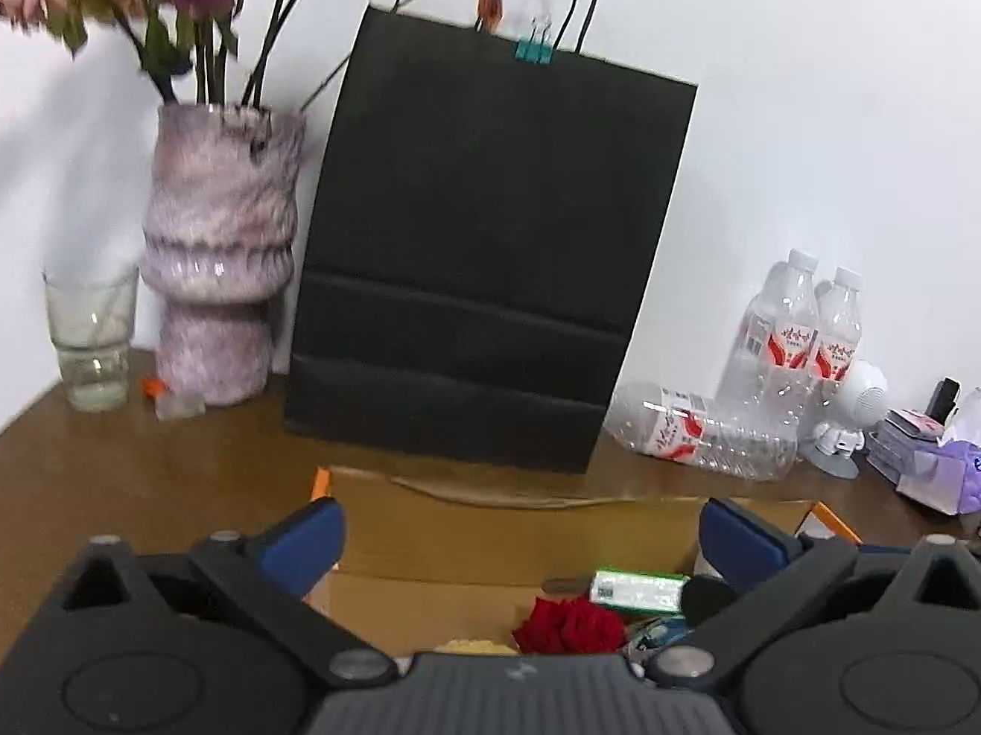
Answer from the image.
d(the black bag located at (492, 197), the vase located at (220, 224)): 0.203 metres
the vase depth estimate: 0.353 metres
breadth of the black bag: 0.254 metres
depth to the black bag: 0.391 metres
